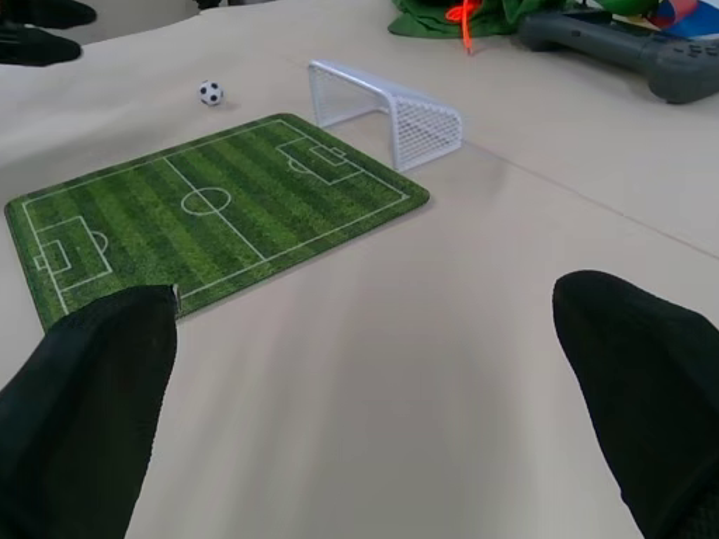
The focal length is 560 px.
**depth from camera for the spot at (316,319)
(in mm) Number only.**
281

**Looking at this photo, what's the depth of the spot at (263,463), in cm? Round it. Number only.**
22

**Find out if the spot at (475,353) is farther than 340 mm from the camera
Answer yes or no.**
No

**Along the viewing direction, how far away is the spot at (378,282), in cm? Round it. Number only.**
30

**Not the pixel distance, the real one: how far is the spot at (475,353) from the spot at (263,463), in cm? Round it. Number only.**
11

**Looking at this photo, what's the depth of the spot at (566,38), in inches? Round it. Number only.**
22

